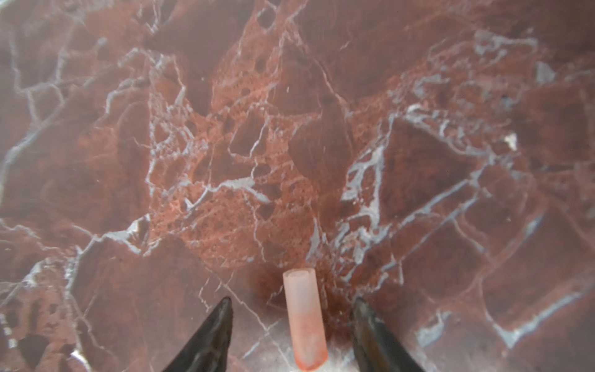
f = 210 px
The surface at (140,351) has a depth from the camera of twelve centimetres.
The distance between the camera and the surface at (526,138) comes out to nine centimetres.
The surface at (301,162) lies at roughly eleven centimetres from the camera.
Looking through the camera, the surface at (313,279) is about ten centimetres away.
Of the surface at (315,202) and the surface at (222,340), the one sitting further away is the surface at (315,202).
Looking through the camera, the surface at (461,304) is about nine centimetres away.
Taking depth into account, the surface at (315,202) and the surface at (313,279) are three centimetres apart.
